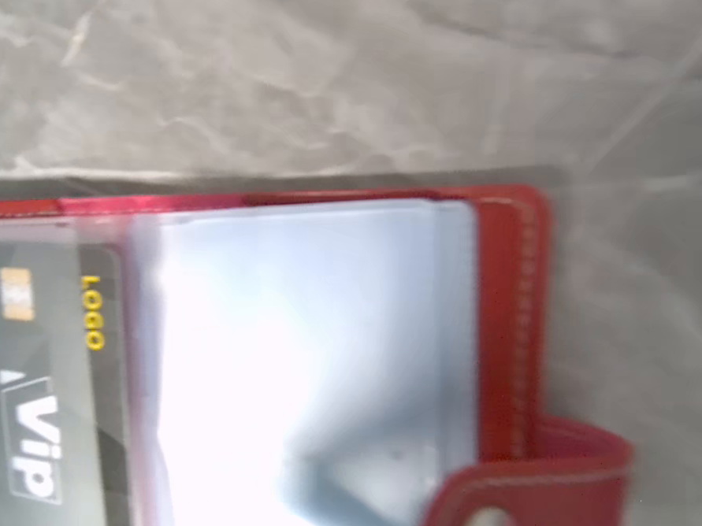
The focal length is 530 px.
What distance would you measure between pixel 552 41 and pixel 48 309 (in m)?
0.11

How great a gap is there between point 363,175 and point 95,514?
0.10 m

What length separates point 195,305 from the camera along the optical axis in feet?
0.35

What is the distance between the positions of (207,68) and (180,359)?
0.06 metres

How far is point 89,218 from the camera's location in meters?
0.11

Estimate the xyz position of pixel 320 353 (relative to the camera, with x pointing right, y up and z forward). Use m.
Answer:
(-0.006, -0.017, 0.103)

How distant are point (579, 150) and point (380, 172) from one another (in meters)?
0.03

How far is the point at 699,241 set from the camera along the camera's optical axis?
0.10 meters

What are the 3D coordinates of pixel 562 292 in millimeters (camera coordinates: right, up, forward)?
(38, -5, 102)

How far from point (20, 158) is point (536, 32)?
0.360ft

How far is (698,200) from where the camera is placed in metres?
0.10

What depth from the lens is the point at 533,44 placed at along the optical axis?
3.86 inches

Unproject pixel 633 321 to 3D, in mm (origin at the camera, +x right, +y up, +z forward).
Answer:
(50, -10, 101)

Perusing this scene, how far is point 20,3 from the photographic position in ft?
0.37

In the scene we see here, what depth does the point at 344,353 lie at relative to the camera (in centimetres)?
10.3

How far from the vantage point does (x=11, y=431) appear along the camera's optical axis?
4.62 inches

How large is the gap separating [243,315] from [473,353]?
0.04 metres

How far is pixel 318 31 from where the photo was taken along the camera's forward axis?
103mm
